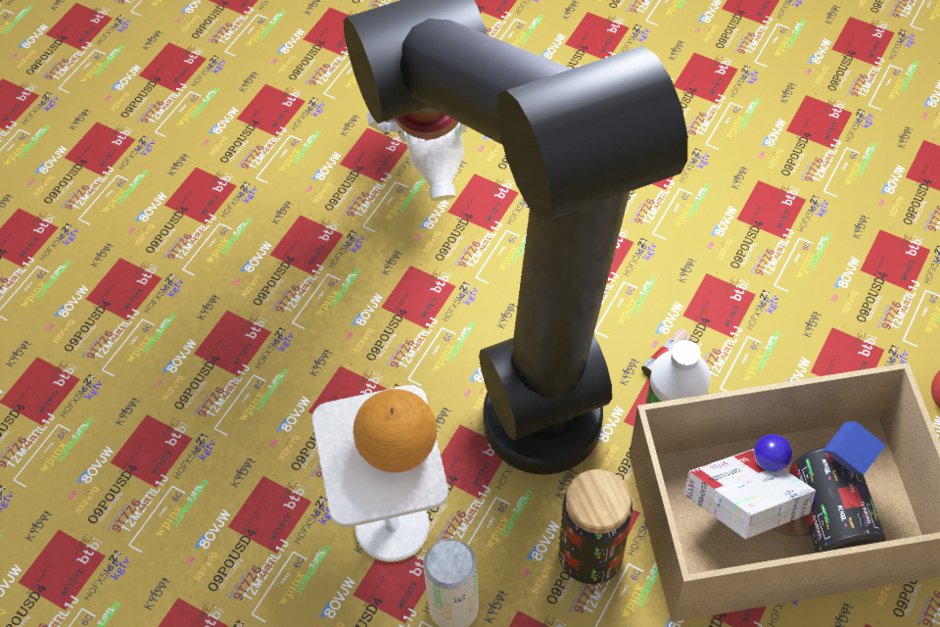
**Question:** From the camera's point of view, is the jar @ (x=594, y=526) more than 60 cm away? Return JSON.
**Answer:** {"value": true}

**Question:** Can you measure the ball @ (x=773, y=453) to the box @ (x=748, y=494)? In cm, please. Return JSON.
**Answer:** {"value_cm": 6}

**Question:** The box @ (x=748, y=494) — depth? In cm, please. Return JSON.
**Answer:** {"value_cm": 139}

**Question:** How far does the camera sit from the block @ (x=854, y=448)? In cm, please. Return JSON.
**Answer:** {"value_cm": 139}

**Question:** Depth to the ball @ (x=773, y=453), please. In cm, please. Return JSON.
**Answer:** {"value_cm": 141}

